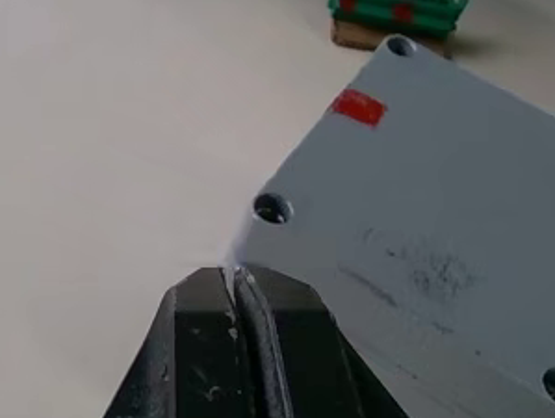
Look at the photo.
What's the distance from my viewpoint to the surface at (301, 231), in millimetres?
Approximately 146 millimetres.
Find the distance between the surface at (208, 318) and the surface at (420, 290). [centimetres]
Approximately 7.7 centimetres.
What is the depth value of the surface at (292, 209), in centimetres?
Approximately 14.9 centimetres.
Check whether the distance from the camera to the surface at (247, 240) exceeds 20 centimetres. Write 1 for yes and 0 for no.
0
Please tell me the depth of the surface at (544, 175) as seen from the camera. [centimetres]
Approximately 17.3 centimetres.
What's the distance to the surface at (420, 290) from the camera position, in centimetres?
Approximately 14.4 centimetres.
